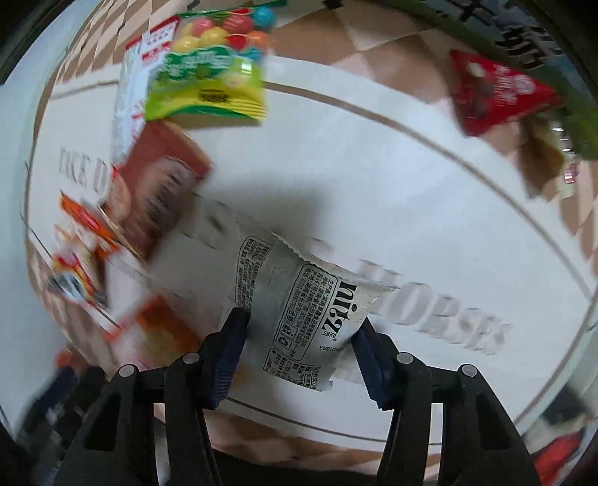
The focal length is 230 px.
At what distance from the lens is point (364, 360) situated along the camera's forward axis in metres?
0.081

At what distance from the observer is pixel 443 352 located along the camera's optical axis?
0.126 meters

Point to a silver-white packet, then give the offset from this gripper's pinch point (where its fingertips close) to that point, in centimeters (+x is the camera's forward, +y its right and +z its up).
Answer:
(299, 307), offset (-2.8, -0.1, 1.3)

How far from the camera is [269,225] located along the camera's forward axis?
118mm

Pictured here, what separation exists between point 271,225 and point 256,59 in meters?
0.095

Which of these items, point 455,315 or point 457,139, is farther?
point 455,315

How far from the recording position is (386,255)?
0.113 m

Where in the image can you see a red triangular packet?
(497, 94)

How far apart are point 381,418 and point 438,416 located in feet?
0.184

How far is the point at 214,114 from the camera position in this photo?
0.341ft

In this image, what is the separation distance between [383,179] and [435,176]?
30 mm

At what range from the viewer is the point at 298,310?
101mm

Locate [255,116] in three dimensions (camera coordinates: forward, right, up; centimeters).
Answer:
(10.3, -2.3, 7.1)

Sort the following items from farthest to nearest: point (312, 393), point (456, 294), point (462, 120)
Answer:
point (312, 393), point (456, 294), point (462, 120)

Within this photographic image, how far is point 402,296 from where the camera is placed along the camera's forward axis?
0.118m

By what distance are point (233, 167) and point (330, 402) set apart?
0.573ft

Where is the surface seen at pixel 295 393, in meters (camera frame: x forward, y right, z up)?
(0.152, -0.003, -0.106)

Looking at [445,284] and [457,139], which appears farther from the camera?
[445,284]

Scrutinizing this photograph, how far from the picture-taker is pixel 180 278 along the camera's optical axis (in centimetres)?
13.7
